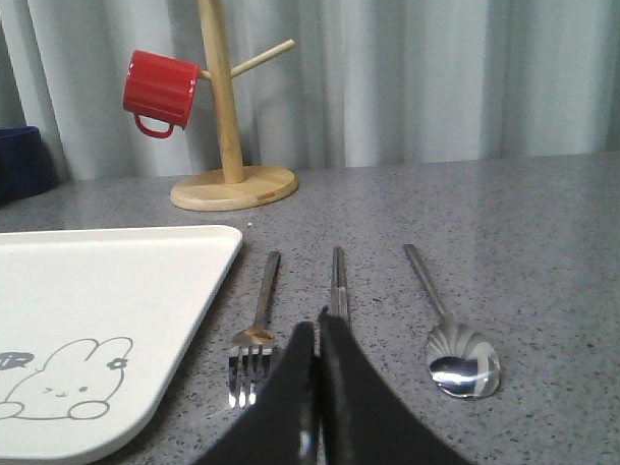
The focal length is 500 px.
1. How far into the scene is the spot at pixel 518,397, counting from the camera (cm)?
24.8 cm
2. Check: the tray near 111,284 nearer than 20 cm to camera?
no
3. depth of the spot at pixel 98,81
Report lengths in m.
0.665 m
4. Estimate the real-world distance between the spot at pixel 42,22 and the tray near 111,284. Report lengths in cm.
42.6 cm
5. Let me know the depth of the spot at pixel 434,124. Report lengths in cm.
65.8 cm
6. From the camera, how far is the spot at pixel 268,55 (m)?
0.556 m
